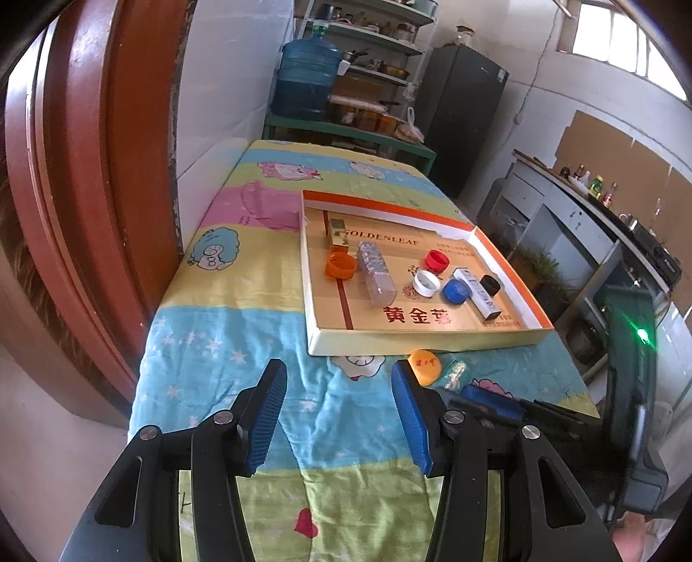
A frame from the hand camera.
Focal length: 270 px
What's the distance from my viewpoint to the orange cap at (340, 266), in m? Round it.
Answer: ~0.27 m
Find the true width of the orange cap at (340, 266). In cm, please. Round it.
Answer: ~3 cm
